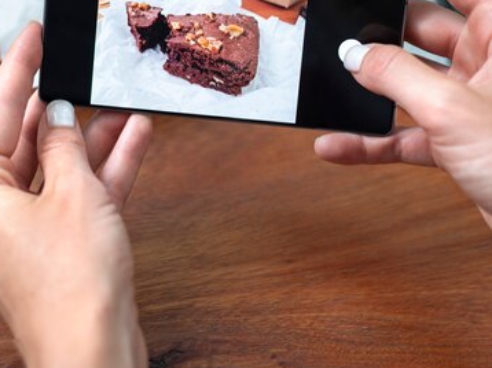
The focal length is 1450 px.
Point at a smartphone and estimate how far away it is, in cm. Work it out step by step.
Location: (216, 36)
Opposite edges: (46, 22), (400, 41)
Size in pixels = √((400 − 46)² + (41 − 22)²) = 355 px
True size ≈ 16.8 cm
Distance = focal length × true size ÷ size in pixels = 1450 × 16.8 ÷ 355 = 68.6 cm
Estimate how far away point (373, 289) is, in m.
0.68
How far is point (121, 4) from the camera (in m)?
0.68
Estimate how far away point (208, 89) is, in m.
0.69
